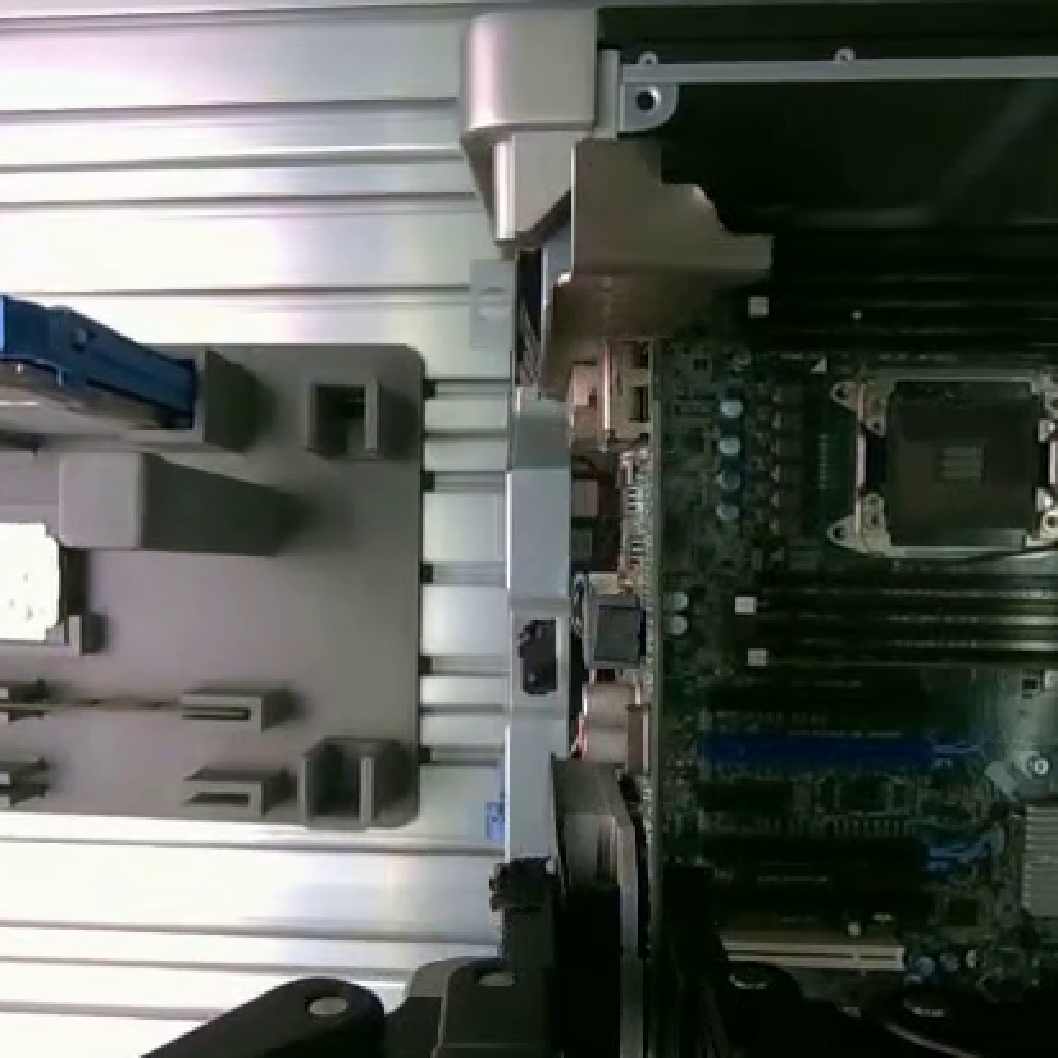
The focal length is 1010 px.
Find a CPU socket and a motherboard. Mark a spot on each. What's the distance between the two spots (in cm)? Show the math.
CPU socket: at (956, 444), depth ≈ 39.9 cm
Motherboard: at (987, 569), depth ≈ 40.1 cm
Difference in the image plane ≈ 5.1 cm
Depth difference = 40.1 - 39.9 = 0.2 cm
Straight-line distance = √(difference in the image plane² + depth difference²) = √(5.1² + 0.2²) = 5.1 cm
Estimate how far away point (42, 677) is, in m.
0.447
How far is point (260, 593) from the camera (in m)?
0.439
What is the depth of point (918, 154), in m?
0.318
